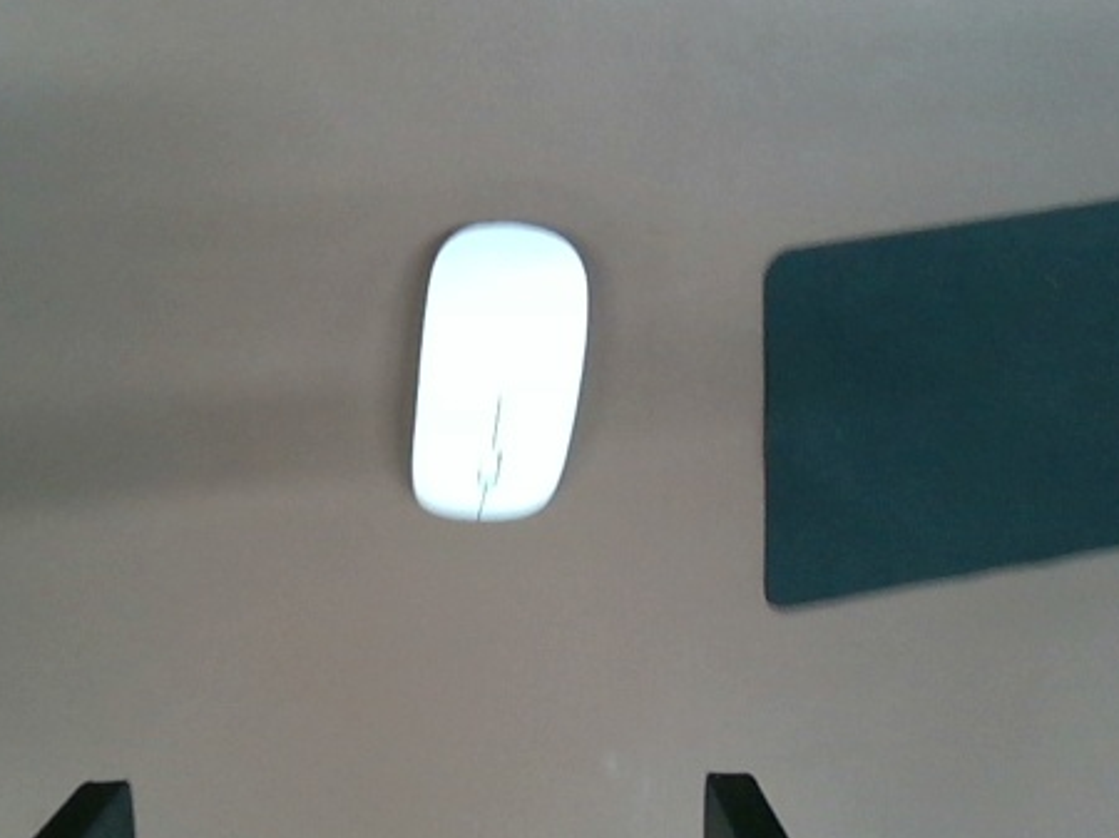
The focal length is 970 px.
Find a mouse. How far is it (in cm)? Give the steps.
Position in the image: (508, 282)
Edges: (486, 520), (515, 223)
Size in pixels = √((515 − 486)² + (520 − 223)²) = 298 px
Actual size ≈ 11.4 cm
Depth = focal length × actual size / size in pixels = 970 × 11.4 / 298 = 37.1 cm
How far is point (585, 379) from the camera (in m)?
0.371
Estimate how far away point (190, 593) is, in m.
0.385
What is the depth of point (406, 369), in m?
0.360
